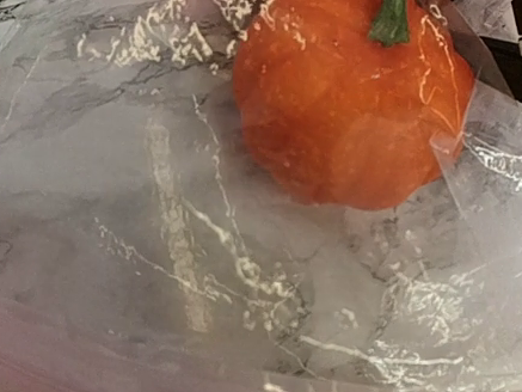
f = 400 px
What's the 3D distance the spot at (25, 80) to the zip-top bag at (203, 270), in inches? 3.8
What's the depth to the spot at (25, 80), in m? 0.130
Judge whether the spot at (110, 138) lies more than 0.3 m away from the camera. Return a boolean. false
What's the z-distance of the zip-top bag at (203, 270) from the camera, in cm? 12.8
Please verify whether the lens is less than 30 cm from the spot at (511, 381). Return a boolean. true
